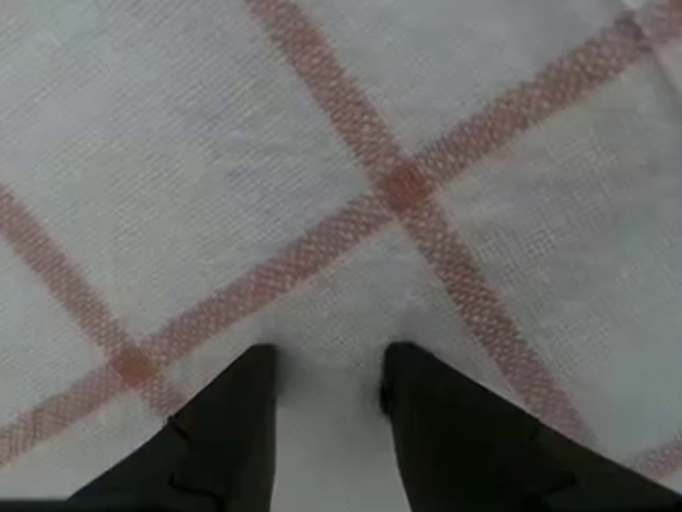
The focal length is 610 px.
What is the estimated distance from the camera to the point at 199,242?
0.097 m

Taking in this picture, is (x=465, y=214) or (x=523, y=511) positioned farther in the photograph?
(x=465, y=214)

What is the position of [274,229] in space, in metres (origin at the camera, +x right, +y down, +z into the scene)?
(-0.011, -0.004, 0.097)

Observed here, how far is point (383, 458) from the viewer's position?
10.8cm

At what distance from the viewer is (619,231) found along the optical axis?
0.098 meters

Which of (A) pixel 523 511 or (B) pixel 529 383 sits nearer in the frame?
(A) pixel 523 511

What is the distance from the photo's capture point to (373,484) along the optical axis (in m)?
0.109

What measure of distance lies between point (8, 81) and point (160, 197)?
0.029 meters

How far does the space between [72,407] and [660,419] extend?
0.334 feet

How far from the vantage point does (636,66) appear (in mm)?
92

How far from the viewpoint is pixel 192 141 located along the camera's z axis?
9.3 cm

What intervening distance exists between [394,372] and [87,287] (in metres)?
0.053

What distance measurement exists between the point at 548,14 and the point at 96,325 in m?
0.086

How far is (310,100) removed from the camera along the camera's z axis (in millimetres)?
92

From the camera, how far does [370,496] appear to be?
110 mm

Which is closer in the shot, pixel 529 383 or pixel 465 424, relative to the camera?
pixel 465 424

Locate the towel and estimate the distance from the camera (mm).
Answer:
[332, 332], 102 mm

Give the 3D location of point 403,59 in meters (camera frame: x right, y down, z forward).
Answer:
(0.009, -0.029, 0.091)
